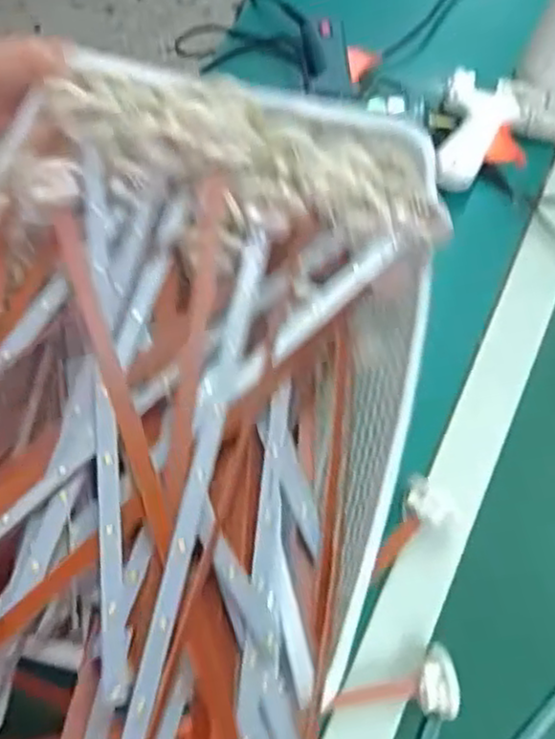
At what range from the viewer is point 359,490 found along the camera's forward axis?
0.39 meters

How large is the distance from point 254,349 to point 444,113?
328mm

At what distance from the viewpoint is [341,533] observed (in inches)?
14.90

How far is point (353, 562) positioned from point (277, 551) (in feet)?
0.13

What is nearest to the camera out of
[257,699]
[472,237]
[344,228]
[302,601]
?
[257,699]

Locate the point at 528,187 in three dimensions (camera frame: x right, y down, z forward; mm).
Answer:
(198, -147, 578)

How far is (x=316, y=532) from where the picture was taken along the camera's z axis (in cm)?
38.1

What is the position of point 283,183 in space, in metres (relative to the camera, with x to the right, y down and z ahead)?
(0.002, -0.102, 0.381)

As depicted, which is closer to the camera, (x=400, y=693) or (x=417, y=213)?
(x=417, y=213)

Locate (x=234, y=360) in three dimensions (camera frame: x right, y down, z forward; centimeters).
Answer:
(-2.3, -0.5, 37.0)

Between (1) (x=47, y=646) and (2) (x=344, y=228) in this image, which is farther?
(2) (x=344, y=228)

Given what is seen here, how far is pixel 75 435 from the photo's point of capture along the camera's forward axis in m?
0.34

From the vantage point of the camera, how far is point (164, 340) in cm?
37.5

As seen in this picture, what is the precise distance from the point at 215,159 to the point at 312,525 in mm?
203

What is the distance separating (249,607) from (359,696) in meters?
0.16

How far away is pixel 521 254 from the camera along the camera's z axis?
0.57 m

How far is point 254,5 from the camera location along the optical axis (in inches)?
24.43

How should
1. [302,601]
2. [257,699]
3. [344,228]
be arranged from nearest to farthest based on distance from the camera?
[257,699]
[302,601]
[344,228]

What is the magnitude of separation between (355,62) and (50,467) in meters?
0.44

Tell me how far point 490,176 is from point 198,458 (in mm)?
370

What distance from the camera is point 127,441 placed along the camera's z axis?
0.35 metres

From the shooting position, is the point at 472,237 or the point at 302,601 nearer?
the point at 302,601

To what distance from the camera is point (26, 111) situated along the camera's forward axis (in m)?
0.42
